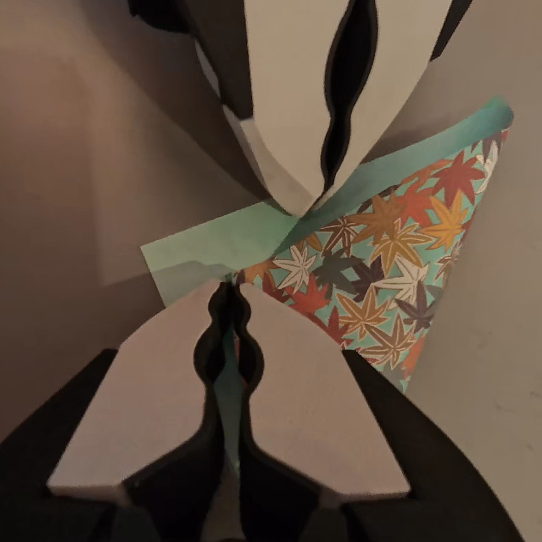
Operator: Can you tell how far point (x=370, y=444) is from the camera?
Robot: 7.0 cm from the camera.
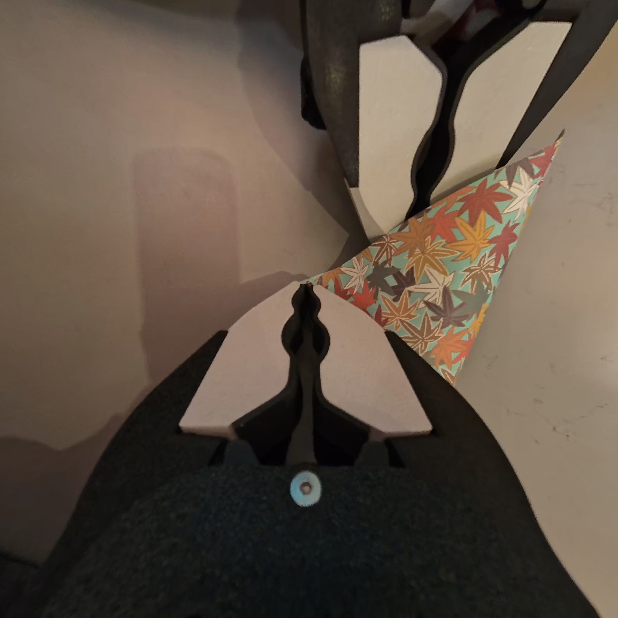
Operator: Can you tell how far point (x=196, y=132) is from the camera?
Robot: 13.7 cm from the camera.
